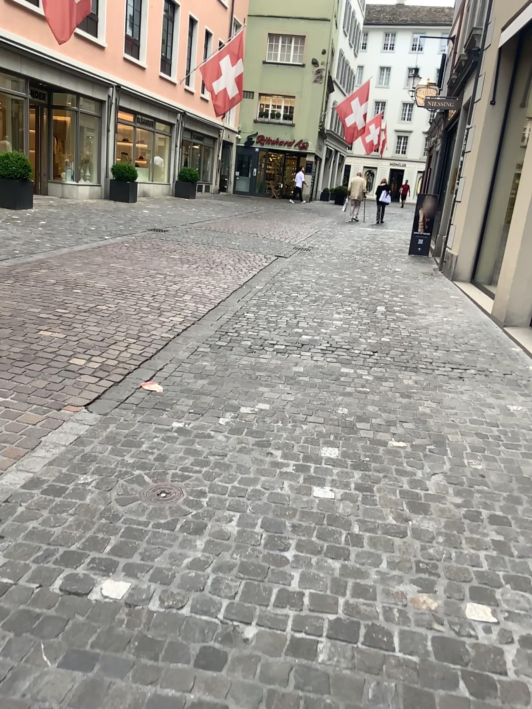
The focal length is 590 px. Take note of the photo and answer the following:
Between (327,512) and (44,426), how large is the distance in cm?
152

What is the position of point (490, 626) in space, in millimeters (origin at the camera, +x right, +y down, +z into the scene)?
(714, 884, 1865)

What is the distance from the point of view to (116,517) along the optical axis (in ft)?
7.46

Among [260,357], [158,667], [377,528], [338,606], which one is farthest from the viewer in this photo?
[260,357]

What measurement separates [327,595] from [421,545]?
1.65ft

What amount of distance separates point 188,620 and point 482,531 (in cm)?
125

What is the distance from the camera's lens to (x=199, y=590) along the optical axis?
1.93 metres

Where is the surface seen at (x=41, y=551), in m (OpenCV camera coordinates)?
(-0.78, 0.71, 2.06)

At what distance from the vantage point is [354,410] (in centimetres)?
360

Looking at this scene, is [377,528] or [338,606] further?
[377,528]

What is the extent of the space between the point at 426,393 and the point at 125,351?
2.15m

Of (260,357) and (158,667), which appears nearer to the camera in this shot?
(158,667)

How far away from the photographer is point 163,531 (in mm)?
2211

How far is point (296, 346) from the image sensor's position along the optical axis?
4801 millimetres

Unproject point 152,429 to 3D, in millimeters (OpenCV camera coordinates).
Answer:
(-591, 434, 3096)

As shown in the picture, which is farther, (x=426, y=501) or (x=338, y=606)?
(x=426, y=501)

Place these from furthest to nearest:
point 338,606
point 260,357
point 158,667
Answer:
point 260,357 > point 338,606 > point 158,667

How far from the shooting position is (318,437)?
3.16 meters

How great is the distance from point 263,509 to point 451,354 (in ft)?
9.69

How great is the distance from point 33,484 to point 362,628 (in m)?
1.47

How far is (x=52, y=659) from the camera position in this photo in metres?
1.62

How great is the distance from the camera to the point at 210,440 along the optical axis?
3021 mm

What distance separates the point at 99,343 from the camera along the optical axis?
172 inches
